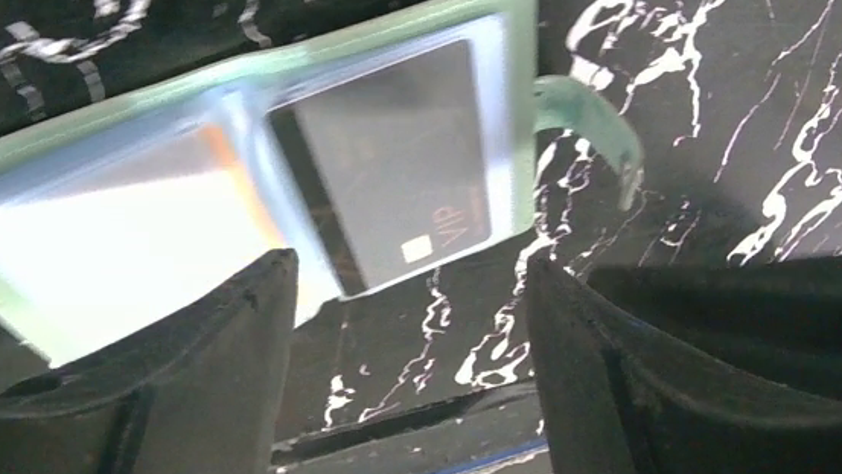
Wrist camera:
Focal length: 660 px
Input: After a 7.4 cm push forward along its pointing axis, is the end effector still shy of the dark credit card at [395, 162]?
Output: No.
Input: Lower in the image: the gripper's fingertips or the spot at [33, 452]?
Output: The spot at [33, 452].
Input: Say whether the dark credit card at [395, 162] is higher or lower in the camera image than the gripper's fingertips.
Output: Higher.
